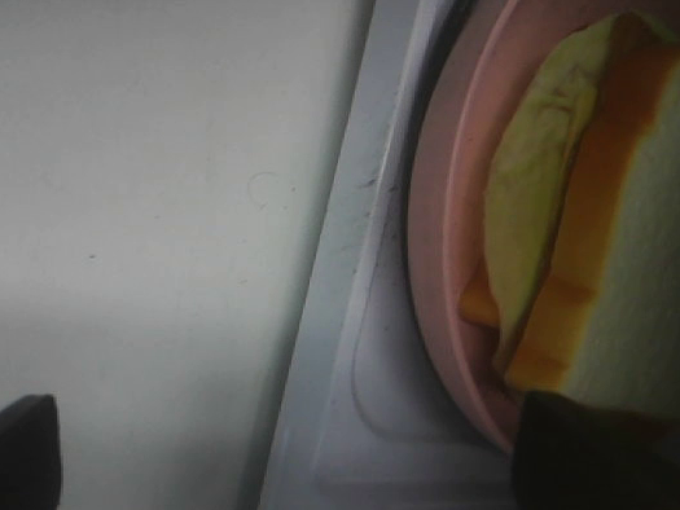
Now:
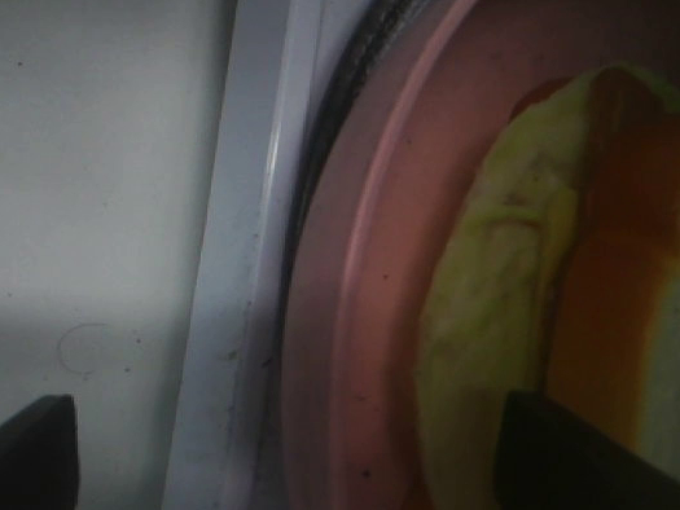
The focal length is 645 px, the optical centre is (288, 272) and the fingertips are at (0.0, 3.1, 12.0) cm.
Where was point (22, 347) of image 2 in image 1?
[228, 179]
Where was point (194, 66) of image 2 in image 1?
out of view
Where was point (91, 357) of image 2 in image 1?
[266, 195]
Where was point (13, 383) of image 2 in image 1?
[221, 202]
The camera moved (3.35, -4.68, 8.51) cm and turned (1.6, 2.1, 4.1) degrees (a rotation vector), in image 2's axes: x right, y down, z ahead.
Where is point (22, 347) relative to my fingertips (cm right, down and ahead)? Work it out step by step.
Match in image 1: (228, 179)
Lens distortion: small
With the camera's turn undone = (228, 179) rotated by (-1.6, -2.1, -4.1) degrees = (198, 202)
Disparity in x = 198 - 22 = 176 px
Pixels from centre = 198 - 288 = -90 px
Depth = (focal length * move right - pixels from centre * move ahead) / disparity = (645 * 3.35 - (-90) * 8.51) / 176 = (2160.75 - (-765.9)) / 176 = 2926.65 / 176 = 16.6 cm
Right of the camera = (x - centre x) * depth / focal length = (22 - 288) * 16.6 / 645 = -6.8 cm
Down from the camera = (y - centre y) * depth / focal length = (347 - 272) * 16.6 / 645 = 1.9 cm
Offset = (right, down, depth) - fingertips = (-6.8, 1.9, 16.6) - (0.0, 3.1, 12.0) = (-6.8, -1.2, 4.6) cm
Between the fingers? no
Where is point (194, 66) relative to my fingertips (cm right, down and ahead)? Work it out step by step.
Match in image 1: out of view, so can't triangulate
Depth by eye ≈ 18.8 cm
Right of the camera = (x - centre x) * depth / focal length = (194 - 288) * 18.8 / 645 = -2.7 cm
Down from the camera = (y - centre y) * depth / focal length = (66 - 272) * 18.8 / 645 = -6.0 cm
Offset = (right, down, depth) - fingertips = (-2.7, -6.0, 18.8) - (0.0, 3.1, 12.0) = (-2.7, -9.1, 6.8) cm
Between the fingers? no
